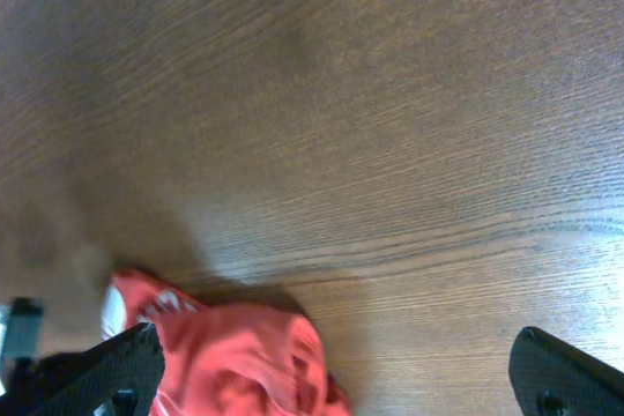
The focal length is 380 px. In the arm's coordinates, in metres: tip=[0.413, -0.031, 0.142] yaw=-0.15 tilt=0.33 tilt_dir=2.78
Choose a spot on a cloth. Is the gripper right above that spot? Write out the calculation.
Cloth: pixel (245, 369)
Going straight down, the gripper lands at: (417, 180)
Error right in the picture ~ -0.109 m
Error up in the picture ~ -0.144 m
Picture right, in the arm's axes = (cos(yaw), sin(yaw)) = (cos(-0.15), sin(-0.15)) = (0.989, -0.149)
Picture up, in the arm's axes = (-sin(yaw), cos(yaw)) = (0.149, 0.989)
Move = error right * picture right + error up * picture up = -0.109 * (0.989, -0.149) + (-0.144) * (0.149, 0.989) = (-0.129, -0.126) m
Target = tip + move = (0.413, -0.031) + (-0.129, -0.126) = (0.284, -0.157) m
Length of the move = sqrt((-0.129)**2 + (-0.126)**2) = 0.180 m
Lined up (within 0.02 m)? 0.180 >= 0.02, so no
